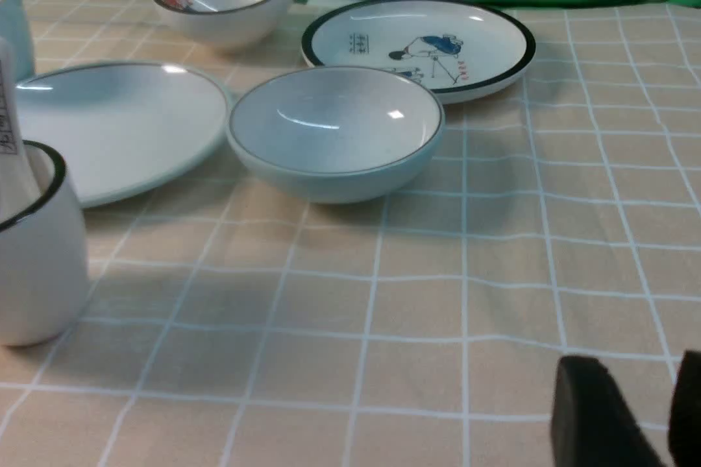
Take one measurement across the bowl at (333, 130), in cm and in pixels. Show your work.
Real span ≈ 12.1 cm
Opposite edges: (229, 134), (441, 134)
Apparent span = 441 − 229 = 212 px
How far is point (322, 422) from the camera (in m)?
0.250
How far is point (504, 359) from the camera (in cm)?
27.5
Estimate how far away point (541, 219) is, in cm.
35.0
